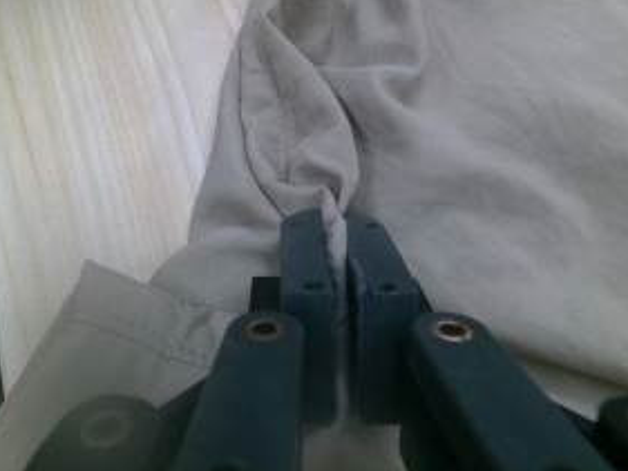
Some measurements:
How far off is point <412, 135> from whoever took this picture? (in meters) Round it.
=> around 0.12 meters
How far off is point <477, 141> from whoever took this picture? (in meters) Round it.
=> around 0.12 meters
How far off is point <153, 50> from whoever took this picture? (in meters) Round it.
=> around 0.15 meters
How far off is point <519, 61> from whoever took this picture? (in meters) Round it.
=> around 0.14 meters
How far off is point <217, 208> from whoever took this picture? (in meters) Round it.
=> around 0.11 meters
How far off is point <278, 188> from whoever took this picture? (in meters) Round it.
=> around 0.11 meters
